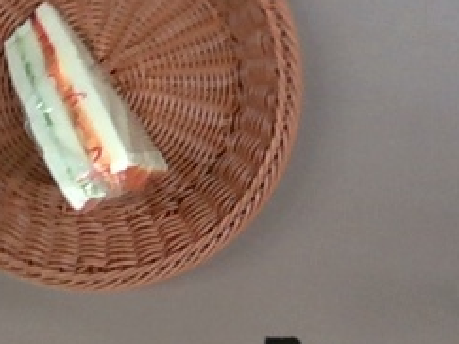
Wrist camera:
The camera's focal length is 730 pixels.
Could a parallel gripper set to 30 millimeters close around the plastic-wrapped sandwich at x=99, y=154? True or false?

false

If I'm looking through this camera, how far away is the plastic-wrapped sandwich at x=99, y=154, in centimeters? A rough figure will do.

Roughly 44 centimeters from the viewpoint.

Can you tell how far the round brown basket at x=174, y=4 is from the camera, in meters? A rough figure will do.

It's about 0.52 meters away.

